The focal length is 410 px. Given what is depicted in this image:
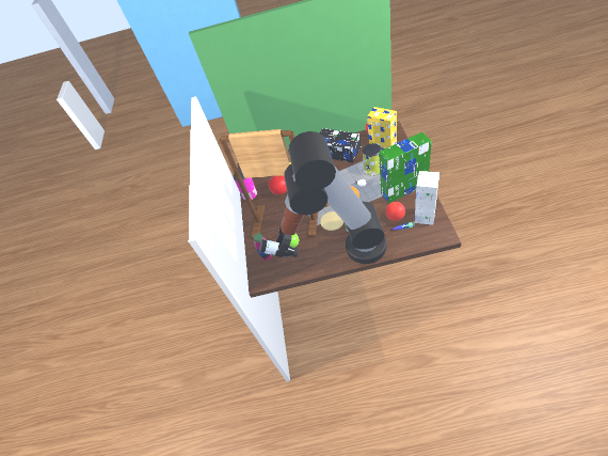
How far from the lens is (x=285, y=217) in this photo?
1.22 metres

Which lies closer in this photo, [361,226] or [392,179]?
[361,226]

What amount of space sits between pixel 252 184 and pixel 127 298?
1493 millimetres

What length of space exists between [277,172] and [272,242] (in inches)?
9.17

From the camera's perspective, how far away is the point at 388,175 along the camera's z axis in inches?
55.87

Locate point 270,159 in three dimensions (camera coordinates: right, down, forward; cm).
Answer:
(-10.7, -21.8, 130.5)

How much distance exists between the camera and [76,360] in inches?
94.67

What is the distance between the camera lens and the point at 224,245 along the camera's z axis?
1435 mm

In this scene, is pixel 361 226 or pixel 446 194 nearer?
pixel 361 226

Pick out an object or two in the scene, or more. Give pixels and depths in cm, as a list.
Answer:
- box (382, 127): 160.4 cm
- can (371, 158): 155.8 cm

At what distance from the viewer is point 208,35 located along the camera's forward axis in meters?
1.55

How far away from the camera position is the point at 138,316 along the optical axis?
2.51m

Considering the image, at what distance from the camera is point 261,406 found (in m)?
2.04

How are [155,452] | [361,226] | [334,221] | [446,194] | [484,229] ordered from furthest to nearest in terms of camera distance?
1. [446,194]
2. [484,229]
3. [155,452]
4. [334,221]
5. [361,226]

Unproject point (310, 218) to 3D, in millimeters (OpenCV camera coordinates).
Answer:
(26, -36, 1535)

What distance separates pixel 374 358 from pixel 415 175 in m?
1.05

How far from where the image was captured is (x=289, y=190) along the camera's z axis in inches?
44.14

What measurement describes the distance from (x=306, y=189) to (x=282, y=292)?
4.733 ft
